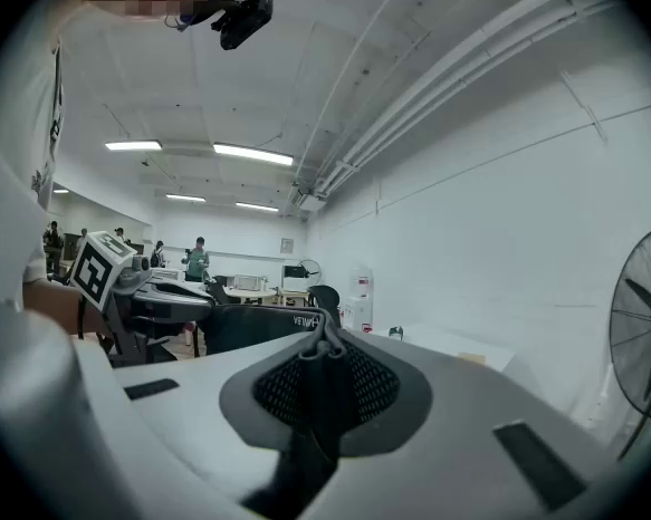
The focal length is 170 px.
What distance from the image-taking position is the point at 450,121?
1.208 meters

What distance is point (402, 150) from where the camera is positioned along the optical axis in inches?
76.69

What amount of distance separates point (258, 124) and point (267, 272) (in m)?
5.225

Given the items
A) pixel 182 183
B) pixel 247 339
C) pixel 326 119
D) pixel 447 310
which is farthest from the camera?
pixel 182 183

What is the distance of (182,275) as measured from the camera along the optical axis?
7.552 feet

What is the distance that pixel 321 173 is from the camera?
3.490 metres

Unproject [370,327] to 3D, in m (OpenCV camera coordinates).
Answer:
(0.676, 1.034, 2.441)

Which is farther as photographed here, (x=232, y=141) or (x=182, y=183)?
(x=182, y=183)

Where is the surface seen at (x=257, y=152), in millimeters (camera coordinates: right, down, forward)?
(-1094, -1707, 2302)

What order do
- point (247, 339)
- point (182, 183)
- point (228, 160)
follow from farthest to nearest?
point (182, 183)
point (228, 160)
point (247, 339)

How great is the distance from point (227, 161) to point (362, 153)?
11.004ft

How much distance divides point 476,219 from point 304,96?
290.7 cm

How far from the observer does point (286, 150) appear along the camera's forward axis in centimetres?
337.5

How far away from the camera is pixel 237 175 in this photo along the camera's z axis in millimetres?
4418

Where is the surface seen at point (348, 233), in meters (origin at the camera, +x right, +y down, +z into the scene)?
(0.485, -0.542, 3.438)

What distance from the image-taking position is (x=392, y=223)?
2.152 metres

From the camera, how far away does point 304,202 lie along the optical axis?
4.520 meters

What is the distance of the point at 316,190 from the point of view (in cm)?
378.4

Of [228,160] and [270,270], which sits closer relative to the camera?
[228,160]

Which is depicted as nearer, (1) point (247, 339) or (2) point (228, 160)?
(1) point (247, 339)

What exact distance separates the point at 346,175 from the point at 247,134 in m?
2.343

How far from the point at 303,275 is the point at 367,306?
6.297 ft

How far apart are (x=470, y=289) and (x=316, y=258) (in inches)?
187.46
